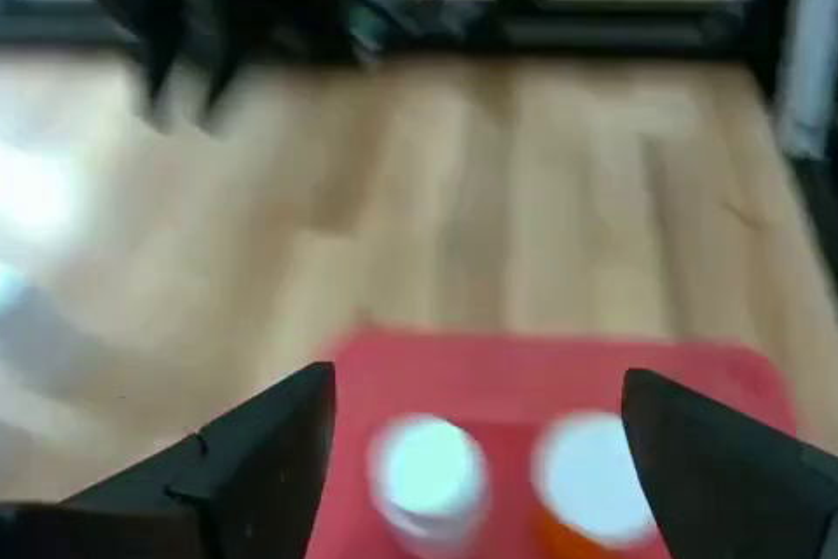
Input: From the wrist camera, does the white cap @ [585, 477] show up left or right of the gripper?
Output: Right.
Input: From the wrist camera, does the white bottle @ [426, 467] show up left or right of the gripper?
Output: Left.
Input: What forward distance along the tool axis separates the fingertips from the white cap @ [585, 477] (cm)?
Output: About 7.0 cm.
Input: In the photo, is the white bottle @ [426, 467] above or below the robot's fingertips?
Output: Below.
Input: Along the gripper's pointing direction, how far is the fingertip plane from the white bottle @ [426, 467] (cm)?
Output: About 7.6 cm.
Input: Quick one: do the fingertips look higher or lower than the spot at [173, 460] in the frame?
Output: Higher.
